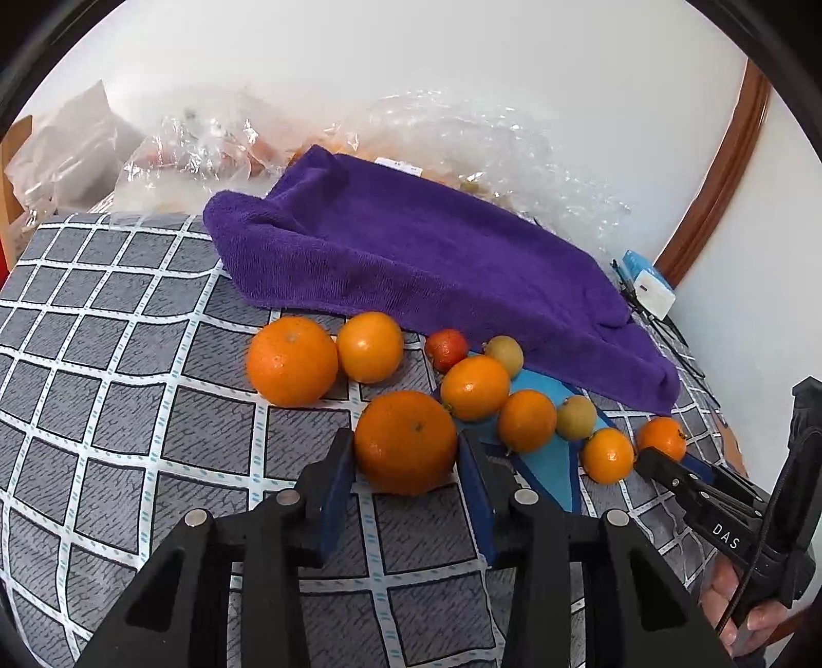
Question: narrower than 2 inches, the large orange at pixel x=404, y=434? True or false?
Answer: true

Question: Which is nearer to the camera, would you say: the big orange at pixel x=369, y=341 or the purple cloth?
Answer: big orange

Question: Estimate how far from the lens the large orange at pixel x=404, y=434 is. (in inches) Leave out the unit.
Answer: 4.1

